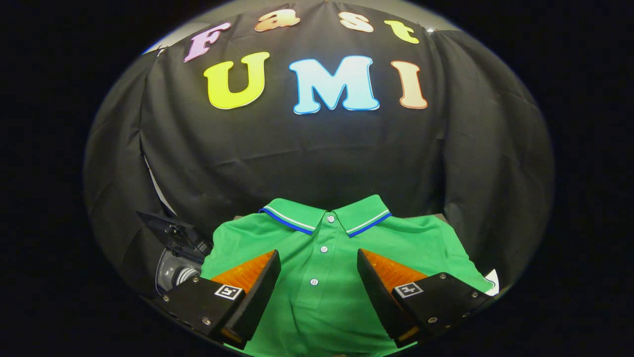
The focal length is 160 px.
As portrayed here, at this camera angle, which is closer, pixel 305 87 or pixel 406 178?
pixel 305 87

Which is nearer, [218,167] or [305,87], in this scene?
[305,87]

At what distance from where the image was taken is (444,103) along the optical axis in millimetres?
507

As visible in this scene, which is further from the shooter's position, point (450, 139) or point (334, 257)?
point (450, 139)

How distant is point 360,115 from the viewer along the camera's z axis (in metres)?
0.597

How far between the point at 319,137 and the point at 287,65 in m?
0.407

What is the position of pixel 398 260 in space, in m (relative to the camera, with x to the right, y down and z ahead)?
(0.092, 0.102, 0.157)

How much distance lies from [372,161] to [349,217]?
55.9 centimetres

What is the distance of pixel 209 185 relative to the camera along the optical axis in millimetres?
687

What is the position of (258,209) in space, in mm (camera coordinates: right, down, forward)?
(-338, 154, 816)

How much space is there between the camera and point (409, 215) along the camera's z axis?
2.910 ft

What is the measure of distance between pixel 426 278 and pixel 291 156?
0.689 m

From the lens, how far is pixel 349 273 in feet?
0.493

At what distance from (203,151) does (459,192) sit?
1236mm

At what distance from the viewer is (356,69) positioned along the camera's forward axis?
1.591ft

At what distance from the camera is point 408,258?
0.157 metres

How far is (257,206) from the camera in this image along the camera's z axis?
0.803 metres

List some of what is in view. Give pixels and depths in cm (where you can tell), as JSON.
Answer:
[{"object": "small washing machine", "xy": [173, 270]}, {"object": "green polo shirt", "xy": [321, 277], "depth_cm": 14.7}, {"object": "black cloth wall", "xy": [317, 159], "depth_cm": 70.6}]
